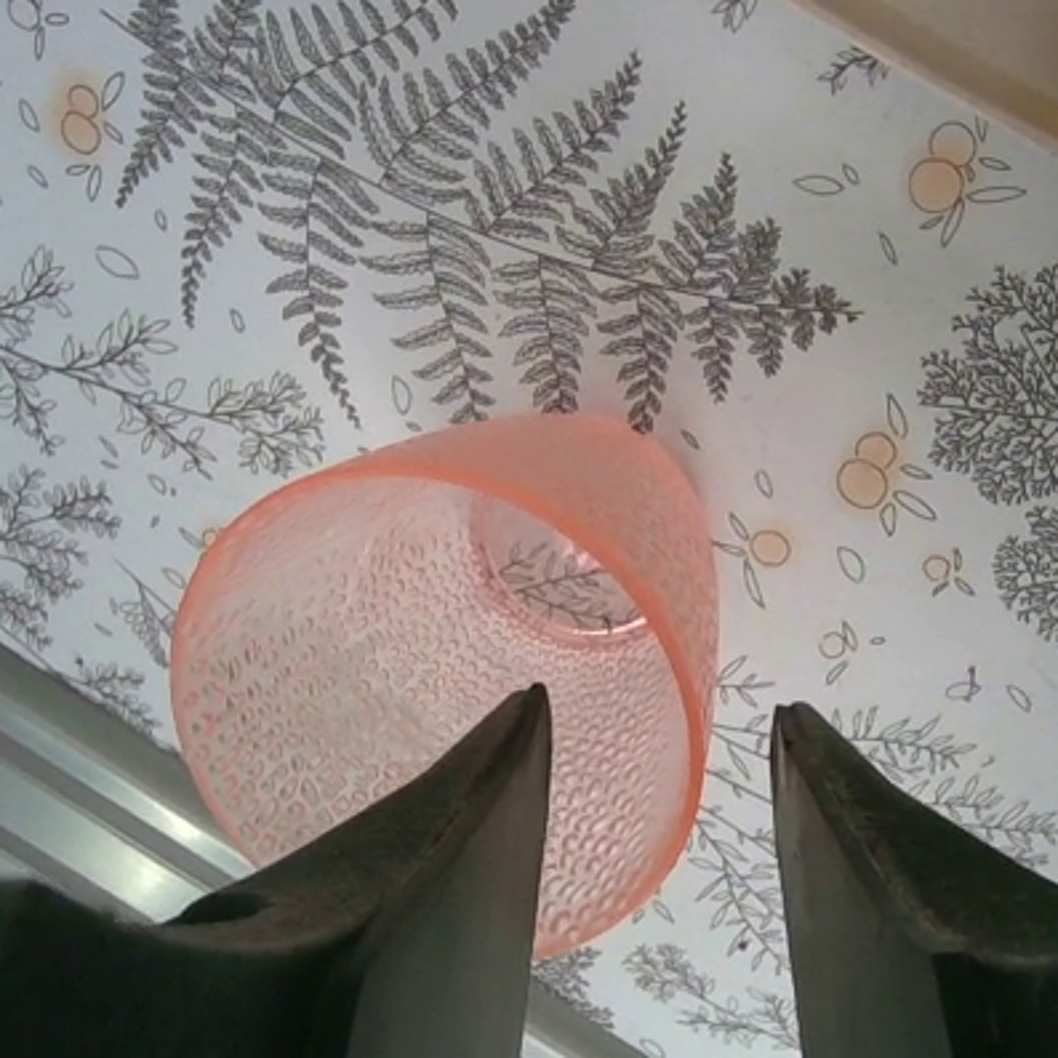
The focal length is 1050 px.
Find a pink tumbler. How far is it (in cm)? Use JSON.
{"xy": [430, 643], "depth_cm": 21.4}
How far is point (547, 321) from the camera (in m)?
0.220
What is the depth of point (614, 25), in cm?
19.9
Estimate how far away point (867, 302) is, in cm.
20.8
